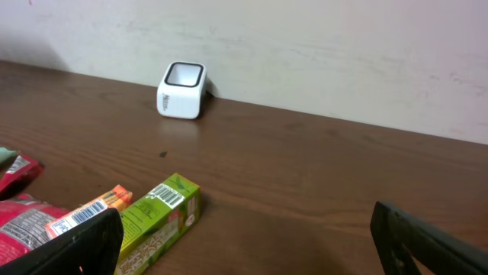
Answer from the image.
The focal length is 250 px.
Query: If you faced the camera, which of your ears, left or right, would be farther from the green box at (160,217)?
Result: left
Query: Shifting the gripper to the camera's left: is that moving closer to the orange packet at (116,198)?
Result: yes
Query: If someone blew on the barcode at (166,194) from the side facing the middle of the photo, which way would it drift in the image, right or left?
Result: left
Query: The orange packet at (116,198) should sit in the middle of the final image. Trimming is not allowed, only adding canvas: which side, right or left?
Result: left
